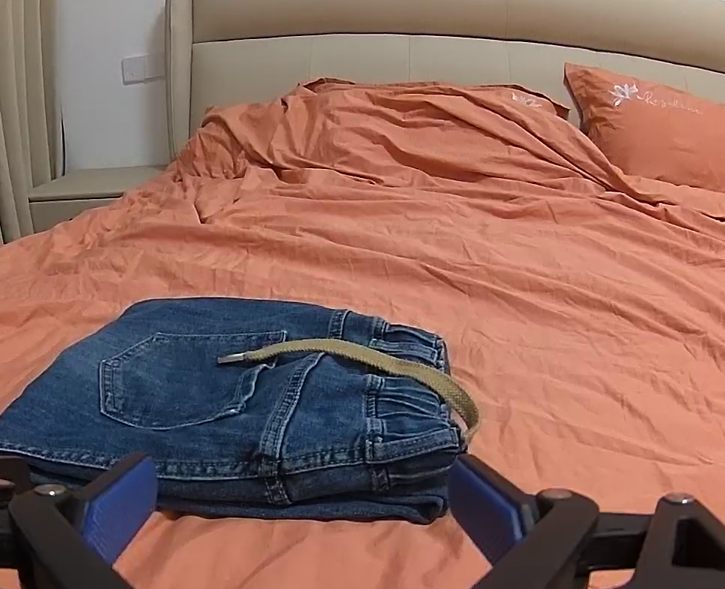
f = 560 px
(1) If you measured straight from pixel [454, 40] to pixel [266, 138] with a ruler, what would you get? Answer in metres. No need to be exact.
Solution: About 0.62 m, straight-line.
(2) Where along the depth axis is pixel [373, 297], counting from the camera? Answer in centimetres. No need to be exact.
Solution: Roughly 62 cm from the viewpoint.
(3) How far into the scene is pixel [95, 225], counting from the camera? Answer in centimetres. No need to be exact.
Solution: Roughly 85 cm from the viewpoint.
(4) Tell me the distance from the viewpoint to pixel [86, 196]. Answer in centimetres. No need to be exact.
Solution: Roughly 146 cm.
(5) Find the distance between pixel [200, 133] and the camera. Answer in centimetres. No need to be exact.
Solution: Roughly 131 cm.
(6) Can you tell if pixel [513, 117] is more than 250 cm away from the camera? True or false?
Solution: False.
